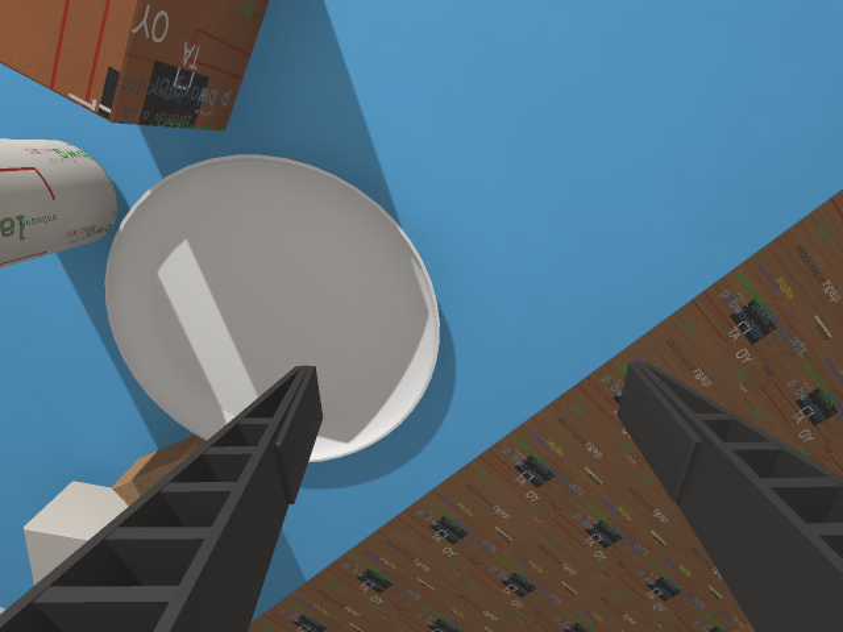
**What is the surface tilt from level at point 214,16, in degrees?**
90 deg.

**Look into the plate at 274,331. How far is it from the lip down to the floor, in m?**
0.011 meters.

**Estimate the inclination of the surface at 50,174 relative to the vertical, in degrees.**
0 deg.

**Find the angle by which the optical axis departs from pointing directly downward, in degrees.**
22 deg.

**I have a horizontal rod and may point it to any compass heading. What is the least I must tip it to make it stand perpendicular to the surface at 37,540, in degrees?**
90 deg.

